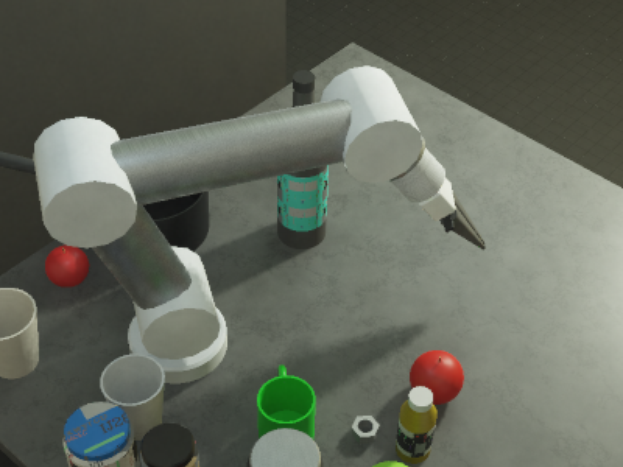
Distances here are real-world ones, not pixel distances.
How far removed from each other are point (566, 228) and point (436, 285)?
25.1 cm

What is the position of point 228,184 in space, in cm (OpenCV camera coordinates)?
(-10.0, -5.9, 126.9)

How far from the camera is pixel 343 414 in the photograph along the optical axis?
55.27 inches

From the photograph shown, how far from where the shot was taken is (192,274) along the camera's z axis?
1.39m

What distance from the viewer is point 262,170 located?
127.3cm

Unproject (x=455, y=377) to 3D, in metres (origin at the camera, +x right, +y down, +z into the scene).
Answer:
(0.191, 0.191, 1.379)

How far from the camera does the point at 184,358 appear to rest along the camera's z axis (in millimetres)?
1422

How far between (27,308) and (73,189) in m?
0.34

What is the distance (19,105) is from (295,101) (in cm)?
49.9

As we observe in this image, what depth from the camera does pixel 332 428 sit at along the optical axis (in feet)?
4.55

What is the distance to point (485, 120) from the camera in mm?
1837

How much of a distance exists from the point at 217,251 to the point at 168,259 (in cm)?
28.7

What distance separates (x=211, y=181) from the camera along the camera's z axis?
125.0 cm

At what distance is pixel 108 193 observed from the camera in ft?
3.84
